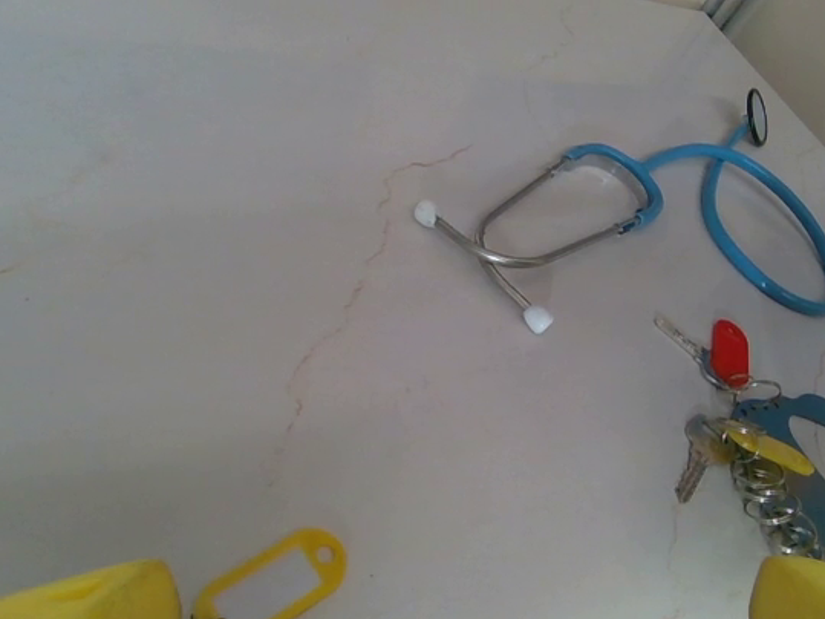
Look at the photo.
From the camera's view, the red tag seen at (730, 343) is on which side of the yellow tag seen at (294, 573): left or right?
Answer: right
If a tool must reach the red tag seen at (730, 343) from the side not facing the yellow tag seen at (294, 573), is that right or left, from the camera's view?
Answer: right
